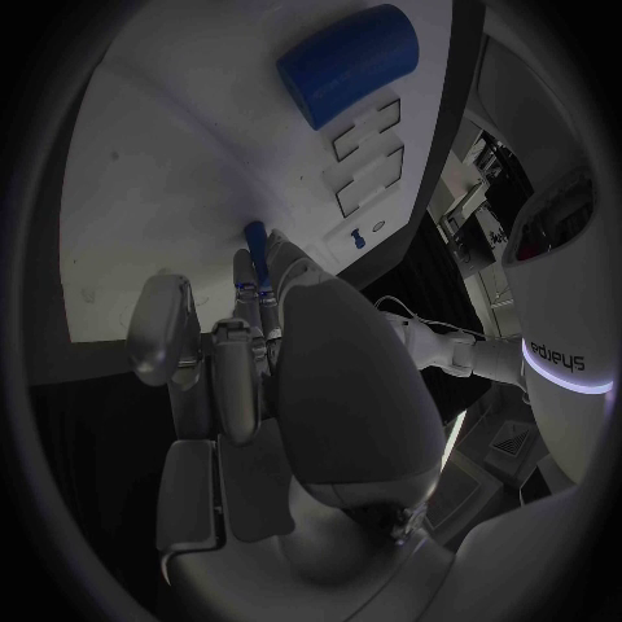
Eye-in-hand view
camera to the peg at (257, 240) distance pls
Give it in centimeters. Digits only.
11.7
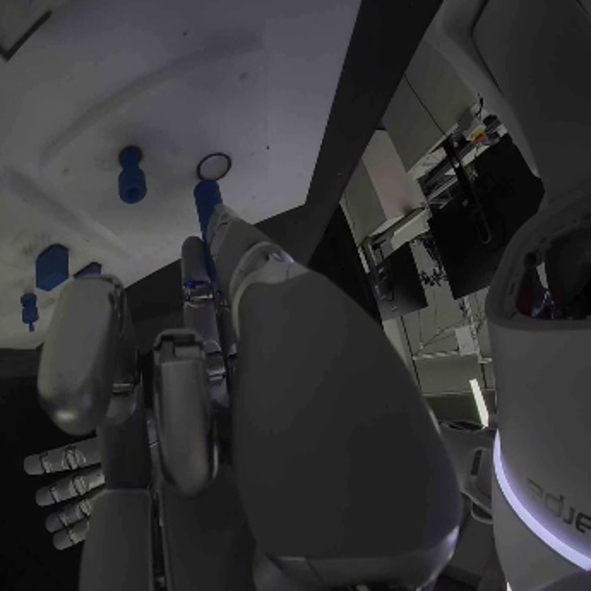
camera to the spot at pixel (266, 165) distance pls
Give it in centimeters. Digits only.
15.8
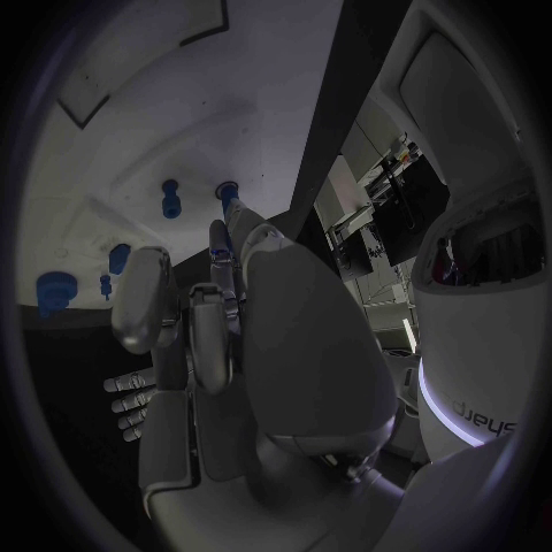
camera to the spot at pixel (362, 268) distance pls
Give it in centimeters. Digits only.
133.0
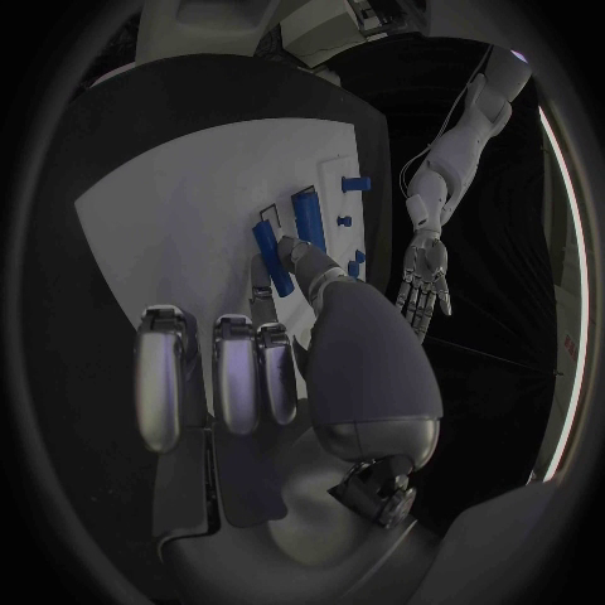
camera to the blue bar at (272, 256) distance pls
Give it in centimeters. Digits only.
14.2
